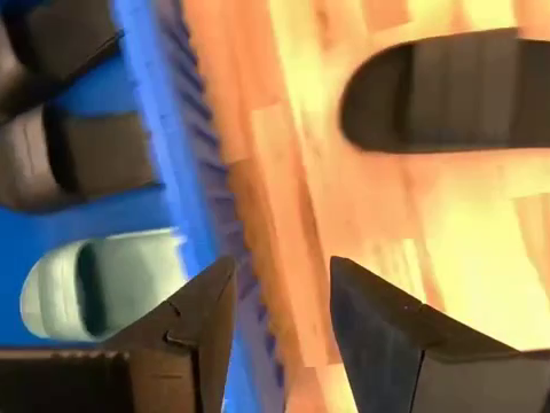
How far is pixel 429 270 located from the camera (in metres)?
0.373

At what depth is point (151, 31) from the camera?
204 mm

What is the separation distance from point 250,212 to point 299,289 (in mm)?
97

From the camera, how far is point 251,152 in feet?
1.310

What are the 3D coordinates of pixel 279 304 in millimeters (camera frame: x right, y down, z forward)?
(4, 104, 393)

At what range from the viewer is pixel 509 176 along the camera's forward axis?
0.360m

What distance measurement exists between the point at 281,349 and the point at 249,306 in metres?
0.105

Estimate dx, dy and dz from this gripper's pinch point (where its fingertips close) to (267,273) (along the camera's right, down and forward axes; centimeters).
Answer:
(-1.2, 5.2, 28.7)

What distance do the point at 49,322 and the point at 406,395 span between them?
0.385 m

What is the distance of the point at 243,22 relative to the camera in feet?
1.309

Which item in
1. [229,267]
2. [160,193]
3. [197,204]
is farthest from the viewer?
[160,193]

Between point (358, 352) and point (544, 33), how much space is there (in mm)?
400

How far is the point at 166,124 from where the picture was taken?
0.666 feet

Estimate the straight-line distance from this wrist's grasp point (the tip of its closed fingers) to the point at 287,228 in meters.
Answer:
0.286

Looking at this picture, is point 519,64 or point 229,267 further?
point 519,64

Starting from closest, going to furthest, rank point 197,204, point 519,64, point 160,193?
1. point 197,204
2. point 519,64
3. point 160,193

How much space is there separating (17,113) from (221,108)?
0.229 meters

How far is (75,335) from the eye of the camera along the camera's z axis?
0.342m

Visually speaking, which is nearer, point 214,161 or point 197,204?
point 197,204

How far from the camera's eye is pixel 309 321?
391 mm

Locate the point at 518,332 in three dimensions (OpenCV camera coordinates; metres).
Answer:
(0.231, 0.119, 0.360)

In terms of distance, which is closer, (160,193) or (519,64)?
(519,64)

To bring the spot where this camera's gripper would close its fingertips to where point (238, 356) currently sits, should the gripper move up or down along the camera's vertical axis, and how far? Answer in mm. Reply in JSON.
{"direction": "down", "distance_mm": 80}

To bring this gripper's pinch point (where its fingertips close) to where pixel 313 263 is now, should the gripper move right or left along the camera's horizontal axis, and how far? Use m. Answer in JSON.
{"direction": "right", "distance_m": 0.036}

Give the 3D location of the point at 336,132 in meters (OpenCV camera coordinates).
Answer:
(0.063, -0.076, 0.387)

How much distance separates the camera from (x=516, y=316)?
36.1cm

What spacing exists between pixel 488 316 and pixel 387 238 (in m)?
0.119
